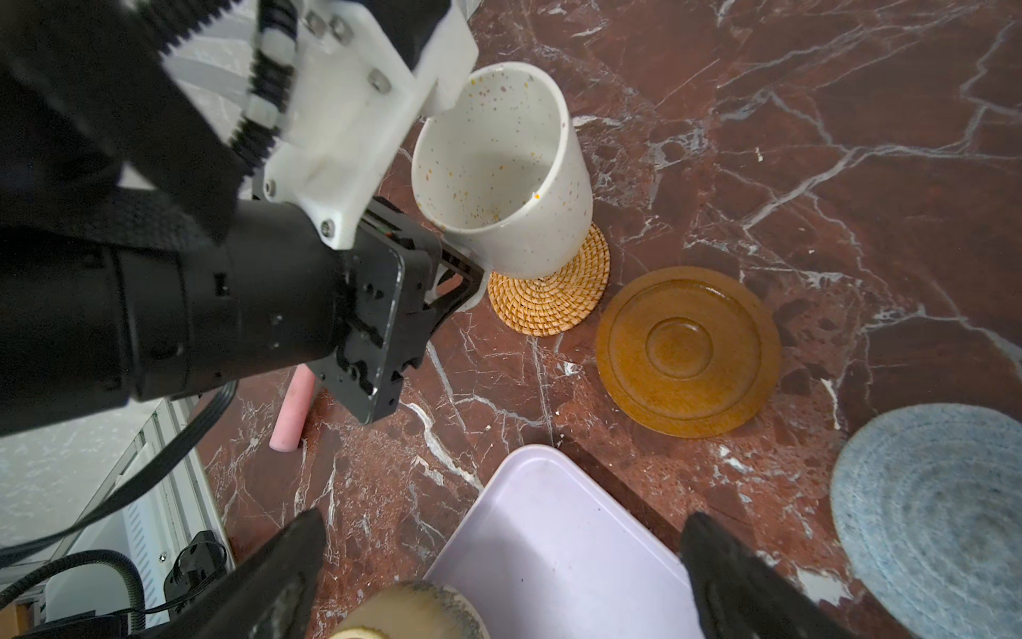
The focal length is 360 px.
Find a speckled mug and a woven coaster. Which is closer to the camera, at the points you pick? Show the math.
Speckled mug: at (498, 172), depth ≈ 25.3 cm
Woven coaster: at (552, 297), depth ≈ 29.5 cm
Depths: 25.3 < 29.5
Closer to the camera: speckled mug
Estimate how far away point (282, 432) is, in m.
0.354
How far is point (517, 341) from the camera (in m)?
0.304
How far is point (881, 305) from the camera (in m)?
0.210
